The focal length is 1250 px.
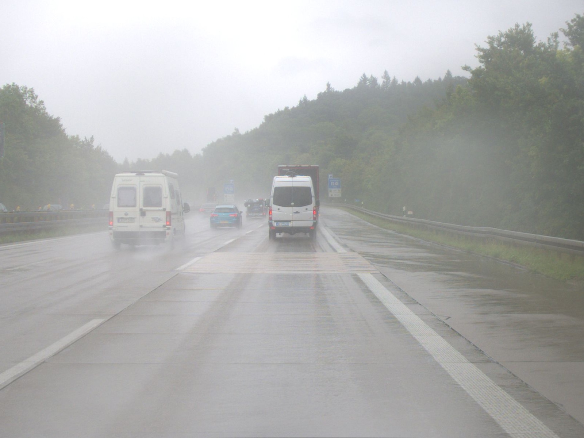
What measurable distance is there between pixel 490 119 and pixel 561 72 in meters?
14.3

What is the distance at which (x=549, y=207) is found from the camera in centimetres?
4820

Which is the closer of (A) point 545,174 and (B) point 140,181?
(B) point 140,181

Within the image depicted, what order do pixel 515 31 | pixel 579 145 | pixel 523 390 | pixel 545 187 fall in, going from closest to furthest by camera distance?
1. pixel 523 390
2. pixel 579 145
3. pixel 545 187
4. pixel 515 31

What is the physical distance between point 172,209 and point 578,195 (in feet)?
51.7

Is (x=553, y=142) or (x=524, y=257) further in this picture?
(x=553, y=142)

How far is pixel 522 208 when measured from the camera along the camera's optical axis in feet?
189

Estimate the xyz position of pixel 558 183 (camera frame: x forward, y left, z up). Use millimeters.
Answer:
(46534, -9944, 1330)

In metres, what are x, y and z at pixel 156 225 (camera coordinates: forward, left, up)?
(37.73, 4.07, -0.20)

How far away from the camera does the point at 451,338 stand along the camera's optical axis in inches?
550

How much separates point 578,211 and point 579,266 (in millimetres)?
20242

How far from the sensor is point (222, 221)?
239 feet

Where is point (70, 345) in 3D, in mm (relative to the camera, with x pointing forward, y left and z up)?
(13047, 2306, -1310)

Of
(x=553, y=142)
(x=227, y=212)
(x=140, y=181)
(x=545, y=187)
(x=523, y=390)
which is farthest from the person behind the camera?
(x=227, y=212)

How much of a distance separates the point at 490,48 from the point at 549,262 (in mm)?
35402

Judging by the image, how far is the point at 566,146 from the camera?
152ft

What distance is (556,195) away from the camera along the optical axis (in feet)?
164

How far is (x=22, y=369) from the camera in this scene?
10977mm

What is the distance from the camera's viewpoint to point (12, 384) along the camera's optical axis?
33.8 feet

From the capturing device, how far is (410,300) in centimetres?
1903

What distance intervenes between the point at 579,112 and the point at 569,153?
6.05 ft

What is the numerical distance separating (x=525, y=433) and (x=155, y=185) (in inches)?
1195
